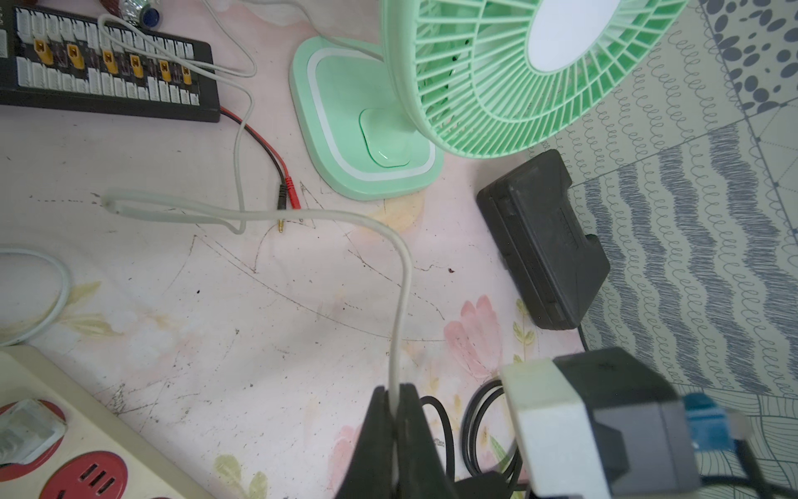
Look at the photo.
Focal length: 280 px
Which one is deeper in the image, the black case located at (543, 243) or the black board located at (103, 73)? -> The black case, I'd say.
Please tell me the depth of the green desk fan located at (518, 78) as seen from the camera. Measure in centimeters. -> The depth is 19.1cm.
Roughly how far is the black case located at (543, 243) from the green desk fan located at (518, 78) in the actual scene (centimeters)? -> Estimated: 27.6cm.
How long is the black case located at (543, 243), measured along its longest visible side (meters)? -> It's 0.232m long.
